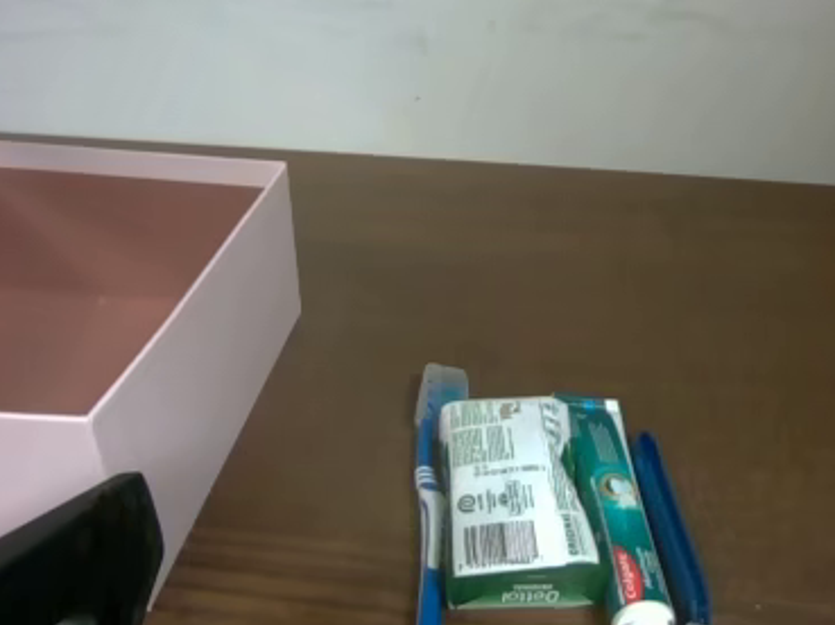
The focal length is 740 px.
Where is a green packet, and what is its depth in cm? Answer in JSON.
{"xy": [521, 562], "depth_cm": 25.1}
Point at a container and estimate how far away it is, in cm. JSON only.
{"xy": [48, 304], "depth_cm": 41.1}
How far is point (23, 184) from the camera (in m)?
0.385
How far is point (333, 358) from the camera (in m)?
0.387
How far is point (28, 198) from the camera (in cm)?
39.0
